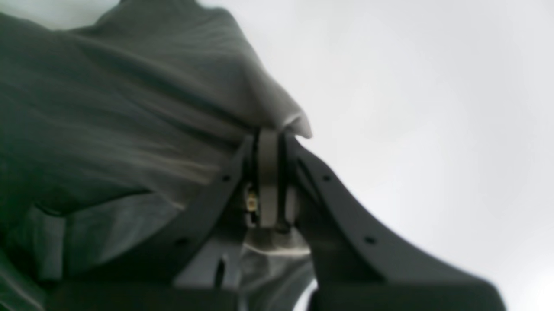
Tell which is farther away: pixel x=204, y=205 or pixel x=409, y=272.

pixel x=204, y=205

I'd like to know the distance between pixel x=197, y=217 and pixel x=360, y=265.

1.7 in

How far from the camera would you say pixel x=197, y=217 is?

2.6 in

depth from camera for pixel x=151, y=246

2.2 in

